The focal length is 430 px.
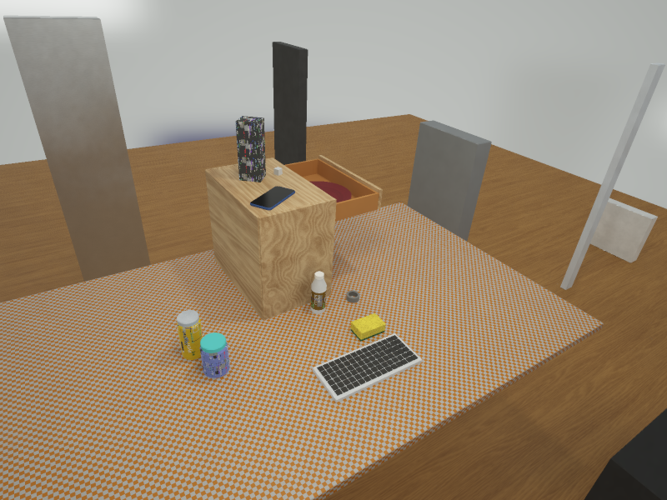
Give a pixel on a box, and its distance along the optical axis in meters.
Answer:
(251, 148), 1.378 meters

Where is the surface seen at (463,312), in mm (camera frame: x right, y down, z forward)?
(454, 216, 1505)

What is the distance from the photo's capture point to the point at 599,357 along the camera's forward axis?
2492mm

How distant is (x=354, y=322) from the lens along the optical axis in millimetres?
1377

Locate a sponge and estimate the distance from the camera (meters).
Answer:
(368, 327), 1.360 meters

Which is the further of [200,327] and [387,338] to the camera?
[387,338]

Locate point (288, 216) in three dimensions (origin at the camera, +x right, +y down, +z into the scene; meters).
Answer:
(-0.134, -0.099, 1.273)

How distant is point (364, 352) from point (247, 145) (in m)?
0.74

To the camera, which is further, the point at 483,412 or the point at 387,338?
the point at 483,412

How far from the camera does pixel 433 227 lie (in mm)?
2025

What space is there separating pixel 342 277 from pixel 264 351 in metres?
0.47

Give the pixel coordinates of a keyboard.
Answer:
[365,367]

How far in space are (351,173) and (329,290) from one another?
0.43 m

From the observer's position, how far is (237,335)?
4.425 feet

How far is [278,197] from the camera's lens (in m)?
1.33

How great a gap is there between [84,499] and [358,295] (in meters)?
0.94

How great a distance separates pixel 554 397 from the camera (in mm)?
2221

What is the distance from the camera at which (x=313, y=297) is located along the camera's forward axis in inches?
56.35

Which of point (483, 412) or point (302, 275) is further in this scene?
point (483, 412)

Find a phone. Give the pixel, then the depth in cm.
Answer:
[273,197], 132.0 cm

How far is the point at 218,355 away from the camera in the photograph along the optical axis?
1.16m
